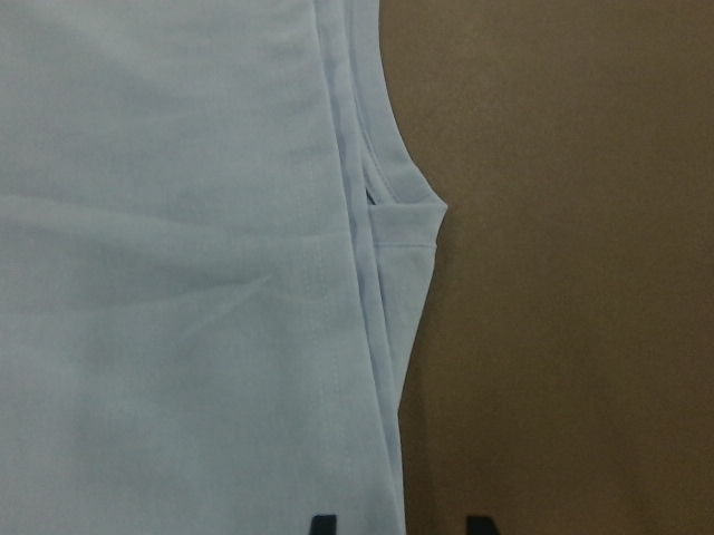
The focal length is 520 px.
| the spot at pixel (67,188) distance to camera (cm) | 22 |
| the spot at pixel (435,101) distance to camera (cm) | 24 |
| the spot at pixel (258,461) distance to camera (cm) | 18 |
